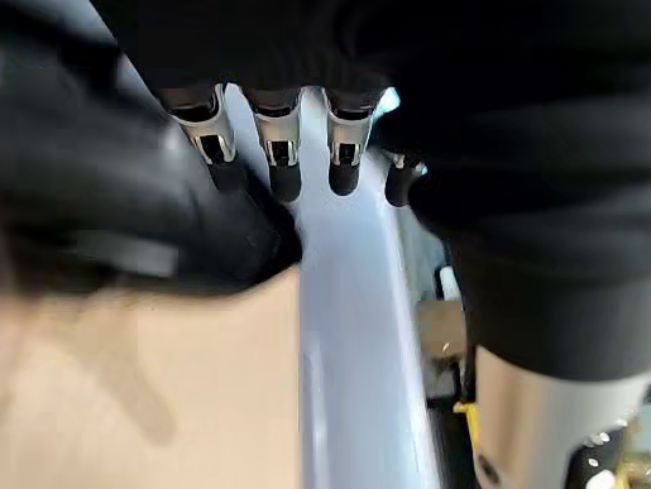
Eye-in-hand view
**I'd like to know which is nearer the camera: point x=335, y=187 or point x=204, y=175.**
Point x=335, y=187

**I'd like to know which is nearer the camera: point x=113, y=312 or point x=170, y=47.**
Point x=170, y=47

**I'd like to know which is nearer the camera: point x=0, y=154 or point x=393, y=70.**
Point x=393, y=70

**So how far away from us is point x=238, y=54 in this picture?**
7.9 centimetres

